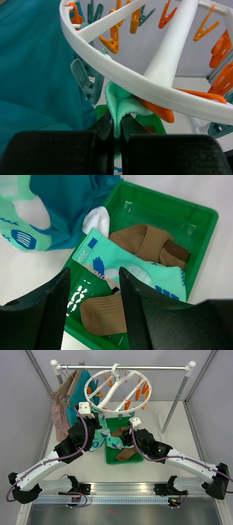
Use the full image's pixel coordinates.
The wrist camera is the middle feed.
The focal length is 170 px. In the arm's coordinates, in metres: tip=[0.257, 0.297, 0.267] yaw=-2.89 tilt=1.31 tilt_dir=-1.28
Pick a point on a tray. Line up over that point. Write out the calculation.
Tray: pixel (212, 220)
Spot straight below the gripper: (110, 303)
Gap right in the image ≈ 0.227 m
Gap up in the image ≈ 0.159 m
Image right, in the arm's axes = (cos(yaw), sin(yaw)) = (cos(-2.89), sin(-2.89)) = (-0.969, -0.249)
Image up, in the arm's axes = (-sin(yaw), cos(yaw)) = (0.249, -0.969)
Move = gap right × image right + gap up × image up = 0.227 × (-0.969, -0.249) + 0.159 × (0.249, -0.969) = (-0.180, -0.211) m
Target = tip + move = (0.257, 0.297) + (-0.180, -0.211) = (0.077, 0.086) m
Distance to move = √((-0.180)² + (-0.211)²) = 0.277 m
Lined up already (within 0.02 m)? 0.277 ≥ 0.02, so no
